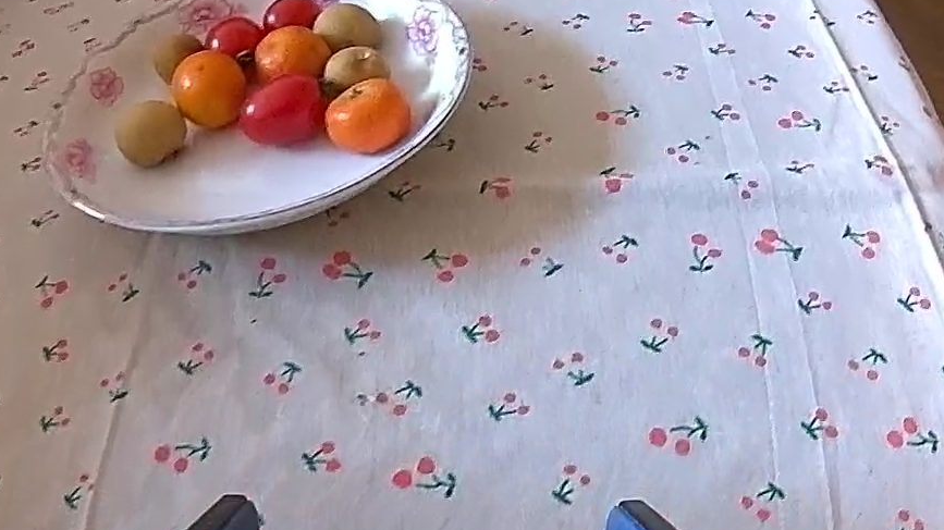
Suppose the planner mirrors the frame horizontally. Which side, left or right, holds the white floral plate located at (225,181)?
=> Right
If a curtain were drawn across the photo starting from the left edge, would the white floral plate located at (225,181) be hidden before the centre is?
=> Yes
